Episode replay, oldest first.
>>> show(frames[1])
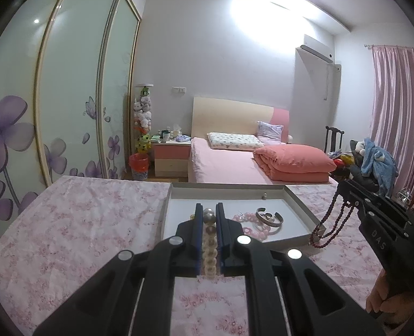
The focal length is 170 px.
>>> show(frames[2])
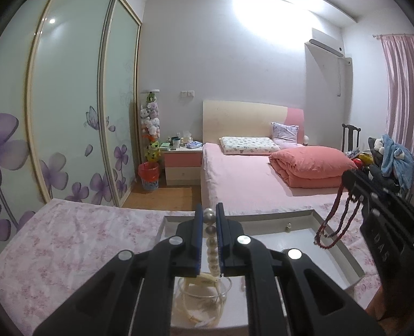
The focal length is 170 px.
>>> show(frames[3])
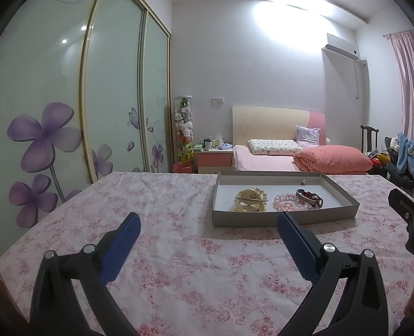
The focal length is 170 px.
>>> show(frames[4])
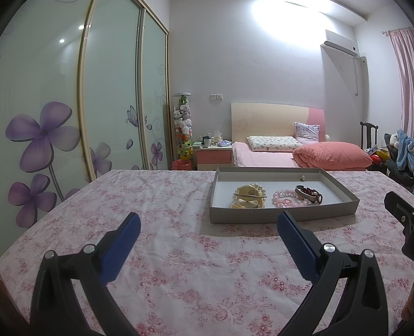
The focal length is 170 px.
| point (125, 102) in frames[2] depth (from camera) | 165.1 cm |
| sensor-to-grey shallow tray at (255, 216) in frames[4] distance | 27.0 cm |
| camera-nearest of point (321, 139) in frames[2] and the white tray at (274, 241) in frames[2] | The white tray at (274, 241) in frames[2] |
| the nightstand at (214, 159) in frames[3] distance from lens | 208.4 cm |
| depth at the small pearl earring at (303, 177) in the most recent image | 42.7 cm |
